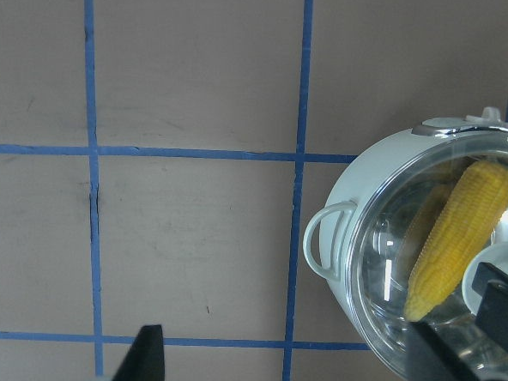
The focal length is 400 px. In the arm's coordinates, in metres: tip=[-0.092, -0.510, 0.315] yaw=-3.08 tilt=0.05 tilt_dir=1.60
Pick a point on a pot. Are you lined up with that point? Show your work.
Pot: pixel (377, 197)
Where the gripper would land: (261, 197)
Offset right in the picture ≈ 0.094 m
Offset up in the picture ≈ 0.023 m
Picture right, in the arm's axes = (cos(yaw), sin(yaw)) = (cos(-3.08), sin(-3.08)) = (-0.998, -0.062)
Picture up, in the arm's axes = (-sin(yaw), cos(yaw)) = (0.062, -0.998)
Move = offset right × picture right + offset up × picture up = 0.094 × (-0.998, -0.062) + 0.023 × (0.062, -0.998) = (-0.092, -0.029) m
New position = tip + move = (-0.092, -0.510) + (-0.092, -0.029) = (-0.184, -0.539) m
Length of the move = √((-0.092)² + (-0.029)²) = 0.096 m
Lined up (within 0.02 m)? 0.096 ≥ 0.02, so no
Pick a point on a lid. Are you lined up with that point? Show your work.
Lid: pixel (397, 220)
Where the gripper would land: (261, 197)
Offset right in the picture ≈ 0.151 m
Offset up in the picture ≈ -0.023 m
Picture right, in the arm's axes = (cos(yaw), sin(yaw)) = (cos(-3.08), sin(-3.08)) = (-0.998, -0.062)
Picture up, in the arm's axes = (-sin(yaw), cos(yaw)) = (0.062, -0.998)
Move = offset right × picture right + offset up × picture up = 0.151 × (-0.998, -0.062) + (-0.023) × (0.062, -0.998) = (-0.152, 0.014) m
New position = tip + move = (-0.092, -0.510) + (-0.152, 0.014) = (-0.244, -0.496) m
Length of the move = √((-0.152)² + 0.014²) = 0.153 m
Lined up (within 0.02 m)? 0.153 ≥ 0.02, so no
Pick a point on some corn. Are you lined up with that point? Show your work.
Corn: pixel (485, 189)
Where the gripper would land: (261, 197)
Offset right in the picture ≈ 0.210 m
Offset up in the picture ≈ 0.021 m
Picture right, in the arm's axes = (cos(yaw), sin(yaw)) = (cos(-3.08), sin(-3.08)) = (-0.998, -0.062)
Picture up, in the arm's axes = (-sin(yaw), cos(yaw)) = (0.062, -0.998)
Move = offset right × picture right + offset up × picture up = 0.210 × (-0.998, -0.062) + 0.021 × (0.062, -0.998) = (-0.208, -0.034) m
New position = tip + move = (-0.092, -0.510) + (-0.208, -0.034) = (-0.300, -0.544) m
Length of the move = √((-0.208)² + (-0.034)²) = 0.211 m
Lined up (within 0.02 m)? 0.211 ≥ 0.02, so no
